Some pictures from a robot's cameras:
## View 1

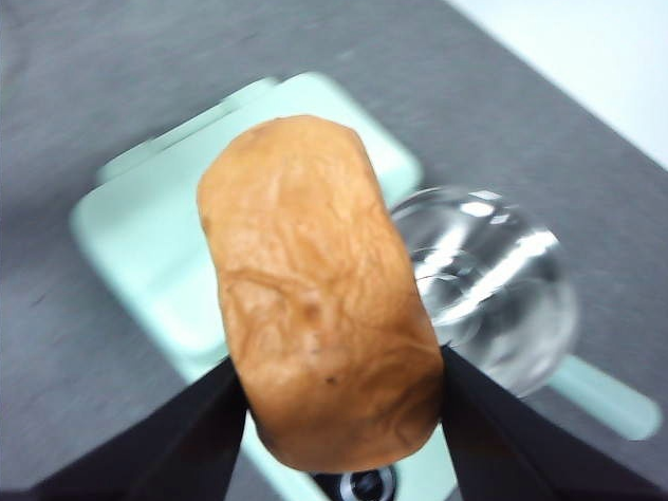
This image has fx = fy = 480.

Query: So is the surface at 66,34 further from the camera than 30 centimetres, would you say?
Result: yes
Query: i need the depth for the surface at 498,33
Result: It's roughly 67 centimetres from the lens.
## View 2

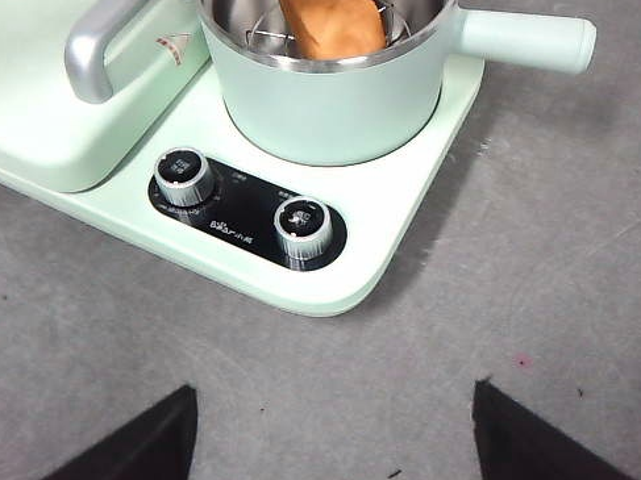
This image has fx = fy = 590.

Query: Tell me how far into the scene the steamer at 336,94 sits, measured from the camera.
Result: 33 centimetres, roughly.
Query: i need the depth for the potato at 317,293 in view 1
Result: Roughly 10 centimetres.
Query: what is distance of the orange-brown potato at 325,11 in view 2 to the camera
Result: It's roughly 35 centimetres from the lens.
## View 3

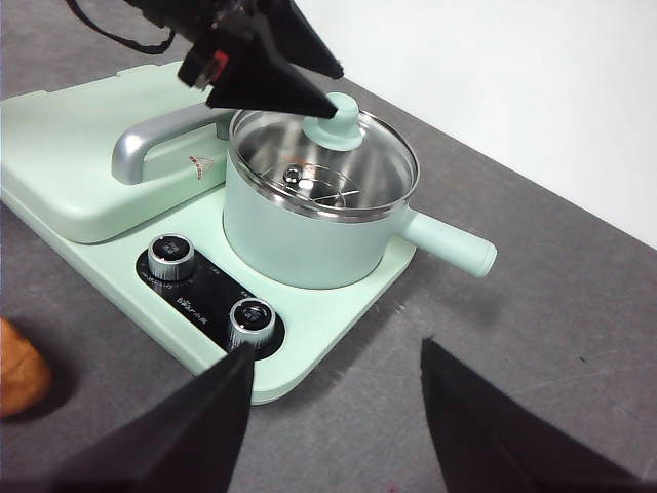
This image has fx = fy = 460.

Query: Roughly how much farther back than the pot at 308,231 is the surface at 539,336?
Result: Roughly 15 centimetres farther from the camera.
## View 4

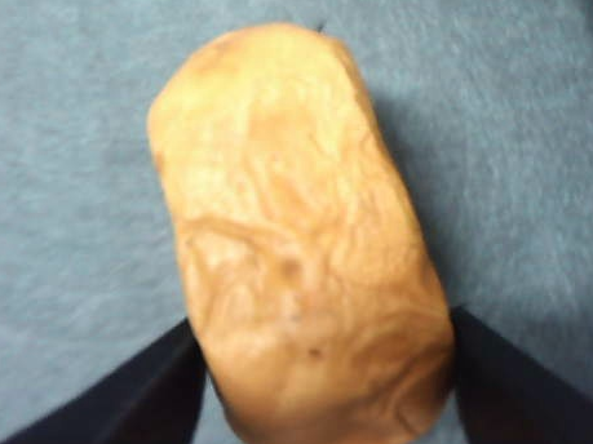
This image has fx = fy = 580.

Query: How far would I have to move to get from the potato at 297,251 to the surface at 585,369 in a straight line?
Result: approx 10 centimetres
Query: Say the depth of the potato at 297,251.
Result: Roughly 10 centimetres.
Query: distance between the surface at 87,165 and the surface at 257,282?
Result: My estimate is 8 centimetres.
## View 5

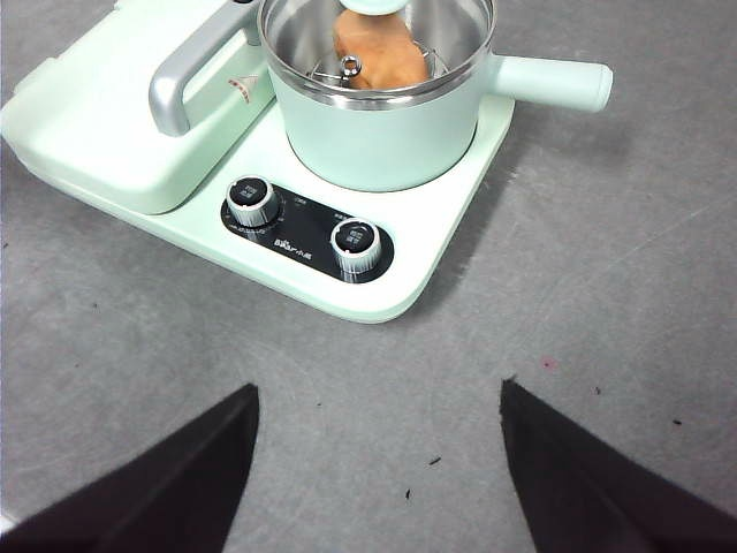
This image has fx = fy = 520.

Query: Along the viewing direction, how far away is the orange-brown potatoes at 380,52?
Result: Estimated at 35 centimetres.
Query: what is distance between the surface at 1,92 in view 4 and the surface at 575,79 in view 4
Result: roughly 16 centimetres
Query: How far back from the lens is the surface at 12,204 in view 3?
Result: About 38 centimetres from the camera.
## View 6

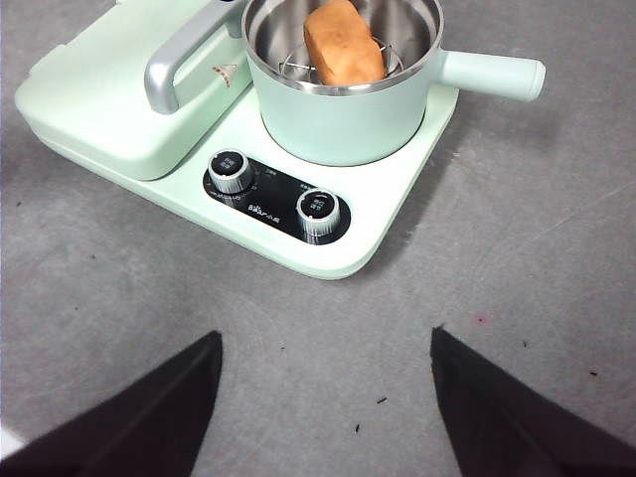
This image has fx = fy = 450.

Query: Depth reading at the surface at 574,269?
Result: It's roughly 39 centimetres from the lens.
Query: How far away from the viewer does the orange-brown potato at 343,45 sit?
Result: Somewhere near 35 centimetres.
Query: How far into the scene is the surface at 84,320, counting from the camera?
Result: Depth: 39 centimetres.
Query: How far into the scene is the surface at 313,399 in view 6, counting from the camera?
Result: Estimated at 35 centimetres.
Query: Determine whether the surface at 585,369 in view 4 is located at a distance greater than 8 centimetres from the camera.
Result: yes
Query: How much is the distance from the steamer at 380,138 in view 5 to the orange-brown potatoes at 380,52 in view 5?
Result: About 6 centimetres.
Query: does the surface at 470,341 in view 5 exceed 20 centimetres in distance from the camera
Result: yes
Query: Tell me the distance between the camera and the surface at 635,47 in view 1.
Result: 55 centimetres or so.
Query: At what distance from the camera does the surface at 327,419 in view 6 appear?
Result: 34 centimetres.
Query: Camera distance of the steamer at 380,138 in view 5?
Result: It's roughly 34 centimetres from the lens.
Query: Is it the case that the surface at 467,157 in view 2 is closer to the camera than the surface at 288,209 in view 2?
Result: no
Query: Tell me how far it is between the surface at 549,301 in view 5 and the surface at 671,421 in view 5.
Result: My estimate is 11 centimetres.
